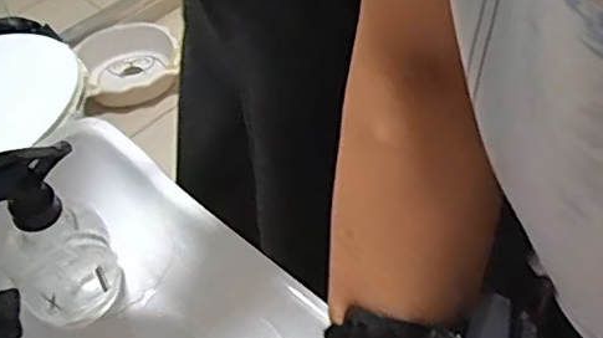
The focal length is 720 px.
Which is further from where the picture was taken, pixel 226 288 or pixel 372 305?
pixel 226 288

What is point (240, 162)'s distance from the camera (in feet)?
3.017

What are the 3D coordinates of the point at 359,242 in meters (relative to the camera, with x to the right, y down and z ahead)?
(0.027, 0.034, 0.332)

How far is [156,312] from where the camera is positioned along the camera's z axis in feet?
1.740

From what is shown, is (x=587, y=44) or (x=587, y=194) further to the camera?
(x=587, y=194)

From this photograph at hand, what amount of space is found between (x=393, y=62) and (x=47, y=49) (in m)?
1.189

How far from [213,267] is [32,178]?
0.516ft

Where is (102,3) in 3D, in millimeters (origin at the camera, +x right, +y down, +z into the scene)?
(-582, -486, 2094)

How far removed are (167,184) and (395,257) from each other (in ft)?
0.918

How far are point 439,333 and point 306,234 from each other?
400 millimetres

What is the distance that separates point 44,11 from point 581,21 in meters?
2.108

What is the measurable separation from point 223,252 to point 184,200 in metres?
0.052

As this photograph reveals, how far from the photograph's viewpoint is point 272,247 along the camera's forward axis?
0.718 metres

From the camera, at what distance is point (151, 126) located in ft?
5.912

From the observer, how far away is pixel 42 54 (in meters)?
1.381

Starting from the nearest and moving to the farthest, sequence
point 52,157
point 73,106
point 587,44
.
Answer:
1. point 587,44
2. point 52,157
3. point 73,106

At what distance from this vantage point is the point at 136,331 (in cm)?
52.1

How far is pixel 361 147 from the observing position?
33.0 centimetres

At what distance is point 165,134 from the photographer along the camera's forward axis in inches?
71.26

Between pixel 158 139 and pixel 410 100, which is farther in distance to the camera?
pixel 158 139

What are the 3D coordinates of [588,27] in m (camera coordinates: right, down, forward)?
(0.081, -0.040, 0.200)

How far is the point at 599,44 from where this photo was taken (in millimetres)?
203

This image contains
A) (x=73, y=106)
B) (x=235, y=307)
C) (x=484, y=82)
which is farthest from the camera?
(x=73, y=106)
